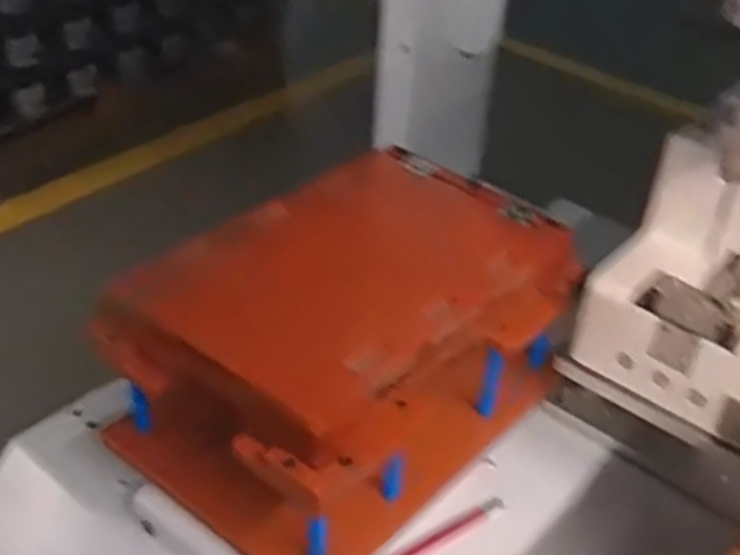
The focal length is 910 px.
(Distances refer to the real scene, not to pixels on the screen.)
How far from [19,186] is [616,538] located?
6.177 ft

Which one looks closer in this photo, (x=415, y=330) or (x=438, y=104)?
(x=415, y=330)

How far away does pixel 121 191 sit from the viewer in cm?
223.0

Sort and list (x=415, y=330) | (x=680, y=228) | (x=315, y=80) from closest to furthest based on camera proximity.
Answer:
(x=415, y=330) → (x=680, y=228) → (x=315, y=80)

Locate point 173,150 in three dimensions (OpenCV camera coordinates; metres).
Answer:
(-0.477, -0.310, 2.296)

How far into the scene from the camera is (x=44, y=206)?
2166 millimetres

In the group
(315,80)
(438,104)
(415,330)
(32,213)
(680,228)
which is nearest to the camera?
(415,330)

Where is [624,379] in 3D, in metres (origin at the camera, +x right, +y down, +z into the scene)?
(0.166, 0.066, 0.584)

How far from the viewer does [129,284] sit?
545mm

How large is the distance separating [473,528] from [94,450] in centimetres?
26.8

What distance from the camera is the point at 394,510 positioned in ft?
1.866

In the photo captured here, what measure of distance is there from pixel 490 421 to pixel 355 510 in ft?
0.400

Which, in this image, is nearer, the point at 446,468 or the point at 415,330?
the point at 415,330

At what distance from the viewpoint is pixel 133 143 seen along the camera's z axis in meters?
2.258

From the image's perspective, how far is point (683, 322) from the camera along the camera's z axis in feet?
1.752

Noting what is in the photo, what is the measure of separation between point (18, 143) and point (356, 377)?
189.7 cm

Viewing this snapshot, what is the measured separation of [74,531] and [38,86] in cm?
187.1

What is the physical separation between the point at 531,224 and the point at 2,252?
1744mm

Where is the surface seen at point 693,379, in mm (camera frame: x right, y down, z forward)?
(198, 62, 544)

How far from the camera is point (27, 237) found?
2.129 meters

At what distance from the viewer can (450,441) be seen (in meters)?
0.609

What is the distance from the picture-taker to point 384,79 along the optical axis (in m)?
0.819

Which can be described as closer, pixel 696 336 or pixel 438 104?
pixel 696 336
